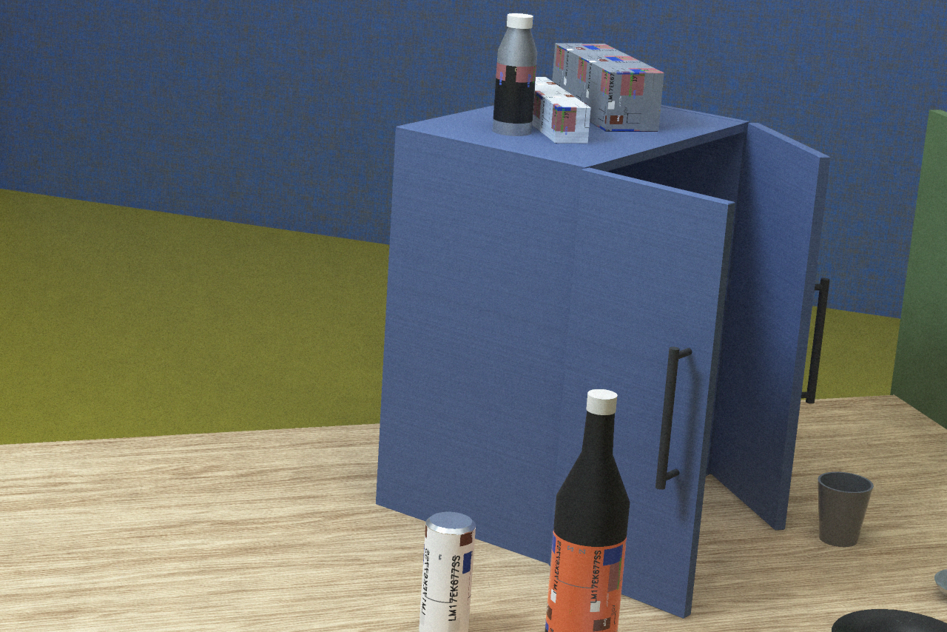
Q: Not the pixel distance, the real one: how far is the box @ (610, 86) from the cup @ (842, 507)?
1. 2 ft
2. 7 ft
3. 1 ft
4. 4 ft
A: 1. 2 ft
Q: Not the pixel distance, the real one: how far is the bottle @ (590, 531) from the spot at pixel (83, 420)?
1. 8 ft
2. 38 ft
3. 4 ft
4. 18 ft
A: 1. 8 ft
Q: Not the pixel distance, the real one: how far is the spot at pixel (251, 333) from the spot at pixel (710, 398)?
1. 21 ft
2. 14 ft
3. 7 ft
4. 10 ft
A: 4. 10 ft
